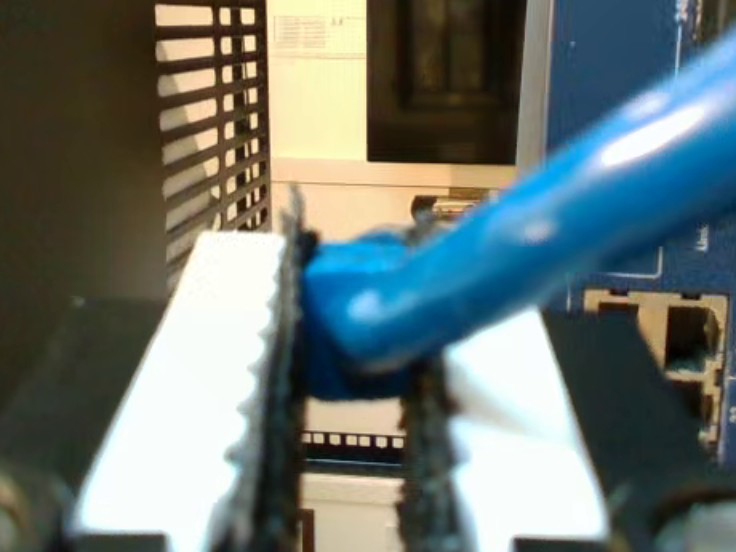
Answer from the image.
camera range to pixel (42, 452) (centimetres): 7.6
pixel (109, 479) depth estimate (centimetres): 7.3
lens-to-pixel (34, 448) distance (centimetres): 7.6
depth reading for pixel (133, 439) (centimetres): 7.7
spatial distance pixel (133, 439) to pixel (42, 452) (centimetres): 0.7
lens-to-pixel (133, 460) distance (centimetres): 7.5
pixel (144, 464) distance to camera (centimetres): 7.5
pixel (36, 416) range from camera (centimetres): 8.0
